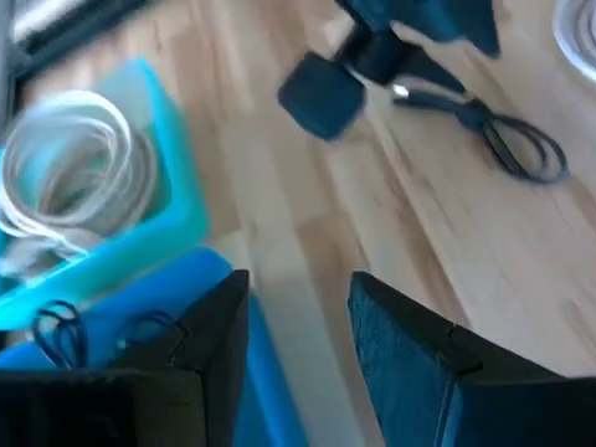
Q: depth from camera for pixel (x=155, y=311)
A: ~306 mm
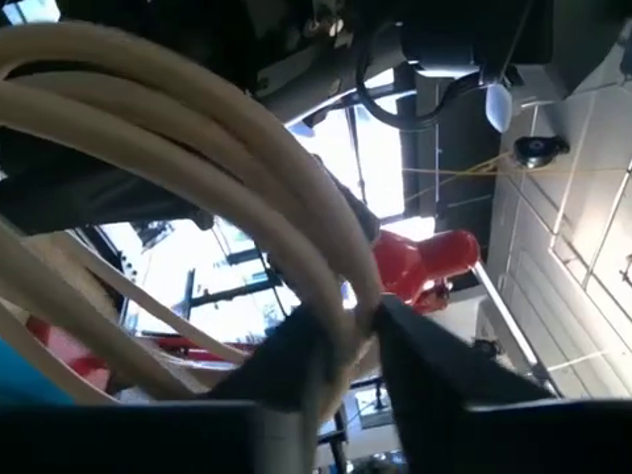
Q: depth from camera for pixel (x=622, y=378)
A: ~3624 mm
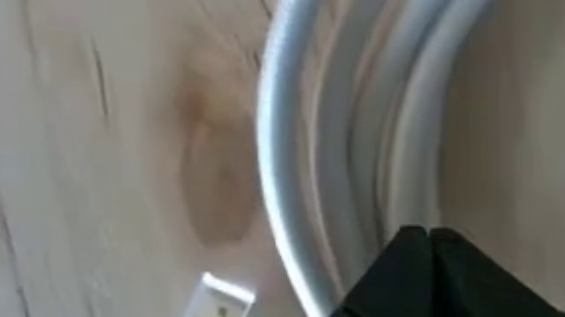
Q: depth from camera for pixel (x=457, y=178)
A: ~116 mm
